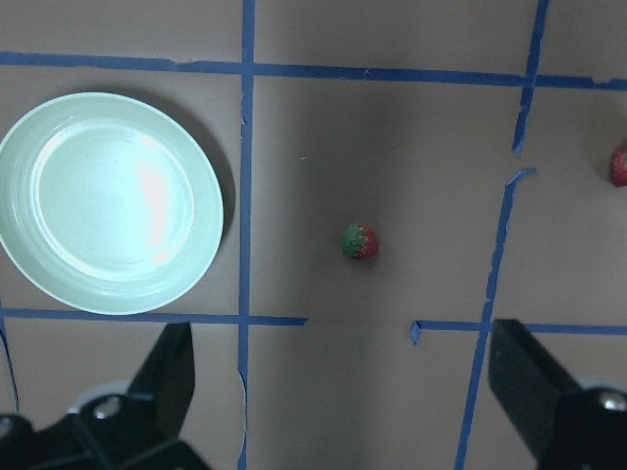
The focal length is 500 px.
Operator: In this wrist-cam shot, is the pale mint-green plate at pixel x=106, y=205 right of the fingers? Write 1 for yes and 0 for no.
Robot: 0
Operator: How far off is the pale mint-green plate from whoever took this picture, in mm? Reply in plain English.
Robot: Maybe 441 millimeters.
